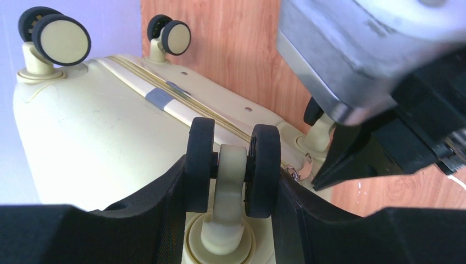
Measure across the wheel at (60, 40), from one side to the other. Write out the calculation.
True size: about 5.4 cm
Edge pixels: (51, 61), (72, 18)
Size in the image = sqrt((72 - 51)^2 + (61 - 18)^2) = 48 px
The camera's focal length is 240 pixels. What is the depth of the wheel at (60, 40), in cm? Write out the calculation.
Distance = focal length * true size / size in the image = 240 * 5.4 / 48 = 27.0 cm
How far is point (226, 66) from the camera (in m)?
0.430
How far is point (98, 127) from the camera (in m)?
0.227
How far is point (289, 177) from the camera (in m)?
0.118
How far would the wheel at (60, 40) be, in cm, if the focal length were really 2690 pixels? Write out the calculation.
Distance = focal length * true size / size in the image = 2690 * 5.4 / 48 = 302.6 cm
